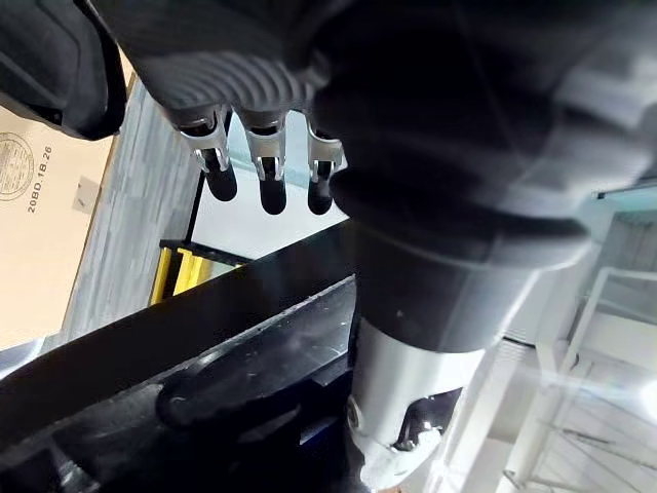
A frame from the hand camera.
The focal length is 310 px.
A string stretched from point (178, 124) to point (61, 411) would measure 10 centimeters.
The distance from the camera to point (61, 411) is 9 centimeters.
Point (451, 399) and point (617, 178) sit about 6 centimeters from each other.
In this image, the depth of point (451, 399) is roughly 8 centimeters.
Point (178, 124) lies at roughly 12 centimeters from the camera.
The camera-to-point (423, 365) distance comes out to 7 centimeters.
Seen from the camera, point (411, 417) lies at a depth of 8 centimeters.
